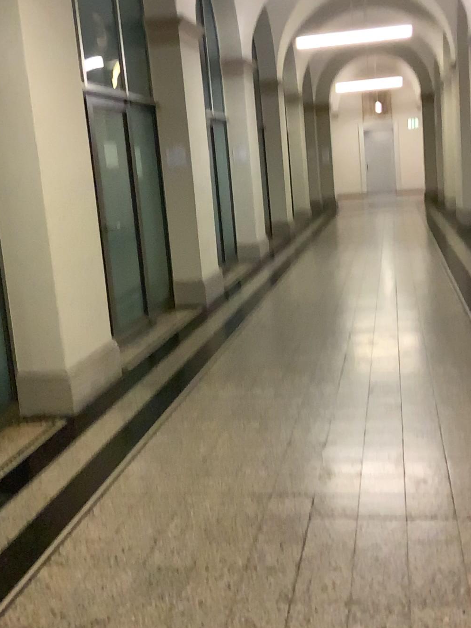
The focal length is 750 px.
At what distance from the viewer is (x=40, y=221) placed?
473 cm

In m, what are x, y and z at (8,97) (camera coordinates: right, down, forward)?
(-1.38, -1.32, 4.57)

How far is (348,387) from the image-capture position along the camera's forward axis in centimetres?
478

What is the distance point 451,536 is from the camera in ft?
9.62

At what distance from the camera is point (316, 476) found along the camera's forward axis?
3588 millimetres

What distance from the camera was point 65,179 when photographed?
4.95 meters

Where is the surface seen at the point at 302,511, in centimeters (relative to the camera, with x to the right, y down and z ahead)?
(29, 84, 326)

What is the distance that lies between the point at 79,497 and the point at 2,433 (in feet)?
3.78

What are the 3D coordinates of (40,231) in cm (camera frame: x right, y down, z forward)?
(-122, -51, 474)

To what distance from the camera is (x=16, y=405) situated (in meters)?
4.91

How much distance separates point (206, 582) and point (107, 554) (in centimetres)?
49

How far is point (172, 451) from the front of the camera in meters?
4.05

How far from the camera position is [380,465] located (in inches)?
143

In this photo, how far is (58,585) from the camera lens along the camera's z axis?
288cm
